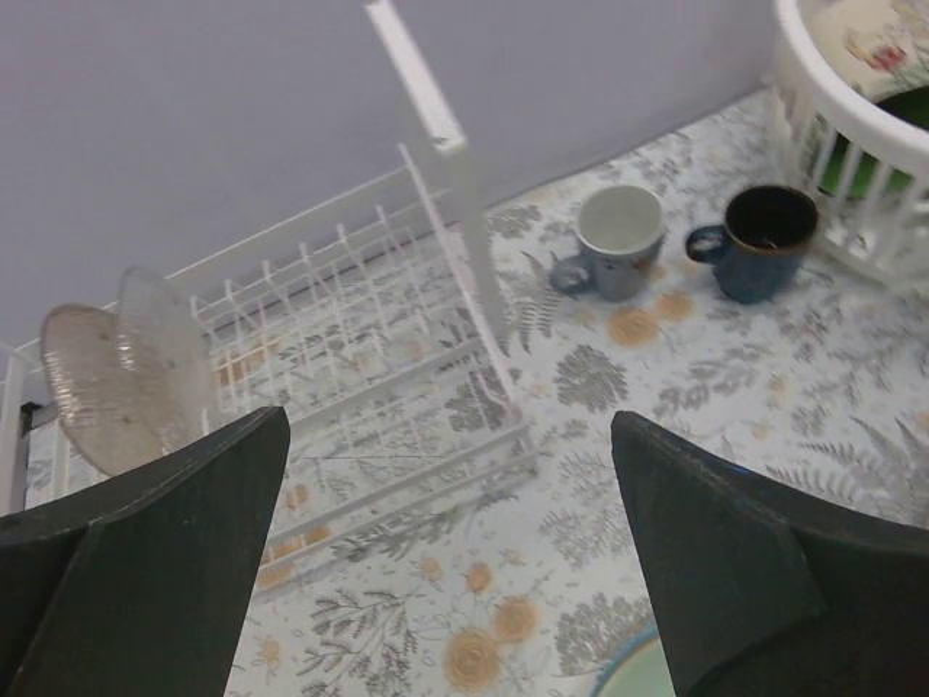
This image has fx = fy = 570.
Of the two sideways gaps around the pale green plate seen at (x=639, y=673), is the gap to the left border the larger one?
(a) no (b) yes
b

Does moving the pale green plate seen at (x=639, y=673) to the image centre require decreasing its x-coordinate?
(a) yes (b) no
a

